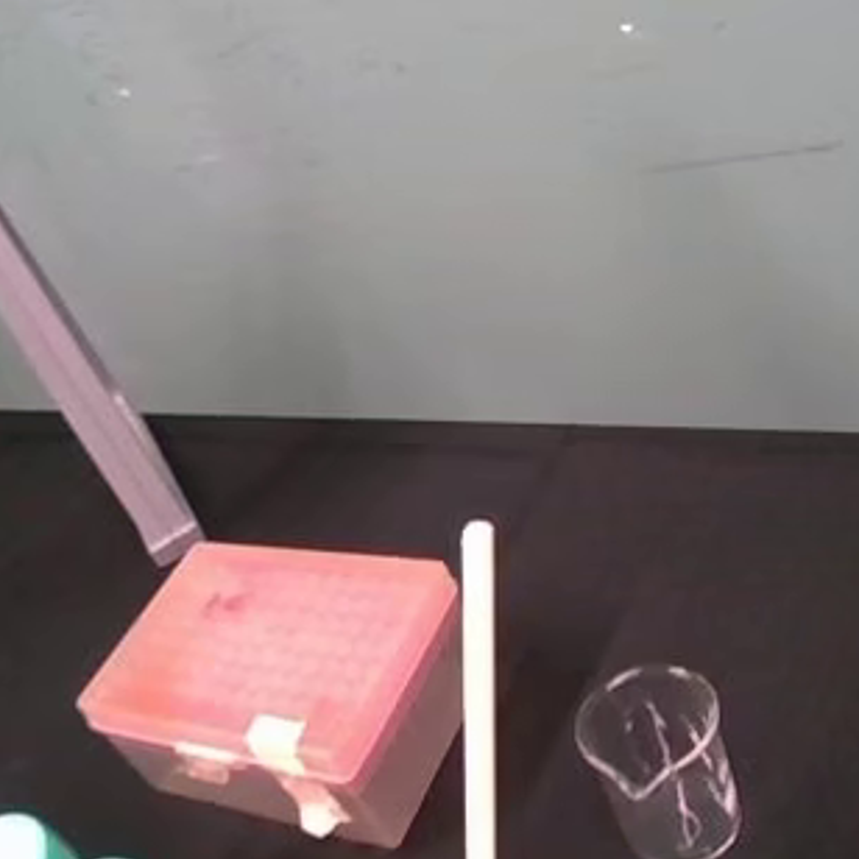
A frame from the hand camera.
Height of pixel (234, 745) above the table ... 5.2 cm
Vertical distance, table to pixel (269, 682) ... 5.3 cm
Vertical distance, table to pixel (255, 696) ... 5.4 cm
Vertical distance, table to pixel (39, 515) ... 0.0 cm
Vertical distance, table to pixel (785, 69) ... 2.6 cm
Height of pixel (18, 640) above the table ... 0.0 cm
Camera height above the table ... 29.0 cm
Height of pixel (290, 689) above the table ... 5.3 cm
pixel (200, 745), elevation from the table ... 4.8 cm
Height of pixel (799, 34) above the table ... 4.3 cm
